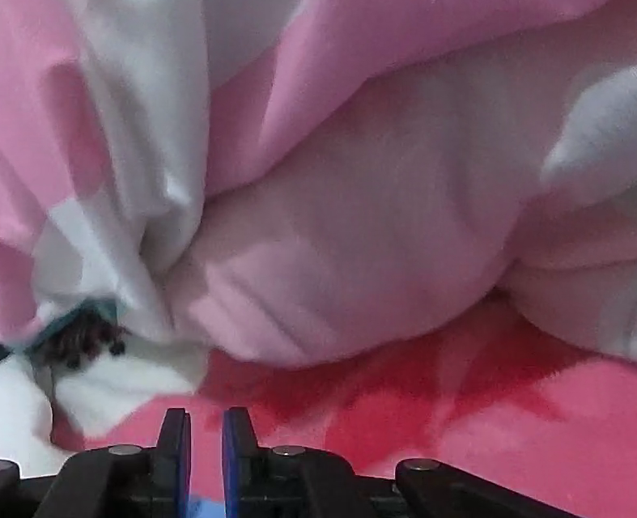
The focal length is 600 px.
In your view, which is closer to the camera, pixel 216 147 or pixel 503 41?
pixel 503 41

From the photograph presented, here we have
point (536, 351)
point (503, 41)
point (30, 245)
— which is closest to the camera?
point (503, 41)

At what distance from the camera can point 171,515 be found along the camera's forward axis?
8.4cm

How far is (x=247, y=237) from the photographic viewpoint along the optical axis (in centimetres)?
15.4

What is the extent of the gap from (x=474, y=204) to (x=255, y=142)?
0.167ft

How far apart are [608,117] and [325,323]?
9.5 centimetres

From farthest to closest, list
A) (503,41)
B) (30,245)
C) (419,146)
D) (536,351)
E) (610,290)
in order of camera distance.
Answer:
(30,245)
(536,351)
(610,290)
(419,146)
(503,41)

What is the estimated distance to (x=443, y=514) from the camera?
7.7 centimetres

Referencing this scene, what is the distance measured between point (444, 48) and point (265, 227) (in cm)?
6.6

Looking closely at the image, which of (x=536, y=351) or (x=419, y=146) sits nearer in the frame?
(x=419, y=146)

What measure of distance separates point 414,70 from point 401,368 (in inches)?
4.37

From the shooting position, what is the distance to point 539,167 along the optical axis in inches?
4.79

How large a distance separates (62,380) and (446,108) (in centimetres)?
23.6

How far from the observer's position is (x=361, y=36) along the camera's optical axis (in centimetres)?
10.2

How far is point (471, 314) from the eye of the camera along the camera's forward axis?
0.198 meters

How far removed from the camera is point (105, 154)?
13.5 cm

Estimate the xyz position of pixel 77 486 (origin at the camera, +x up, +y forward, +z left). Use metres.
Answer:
(-0.033, 0.078, 0.034)

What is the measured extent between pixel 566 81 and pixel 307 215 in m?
0.068

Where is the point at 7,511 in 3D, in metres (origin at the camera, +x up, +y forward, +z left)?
(-0.036, 0.072, 0.043)

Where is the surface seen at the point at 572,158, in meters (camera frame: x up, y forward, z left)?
(0.021, 0.117, -0.053)

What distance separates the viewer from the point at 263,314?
16.8 centimetres

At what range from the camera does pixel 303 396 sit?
0.688ft

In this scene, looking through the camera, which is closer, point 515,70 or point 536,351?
point 515,70
